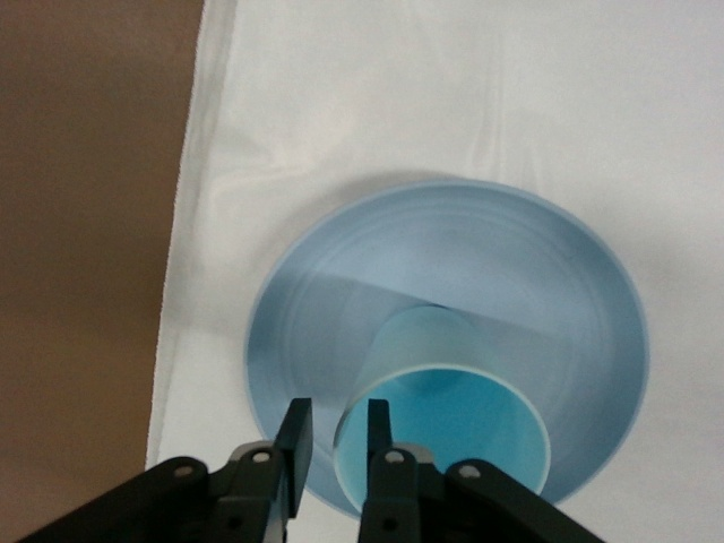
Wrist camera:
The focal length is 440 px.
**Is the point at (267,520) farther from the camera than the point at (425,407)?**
No

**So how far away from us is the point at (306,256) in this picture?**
~220 millimeters

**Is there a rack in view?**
No

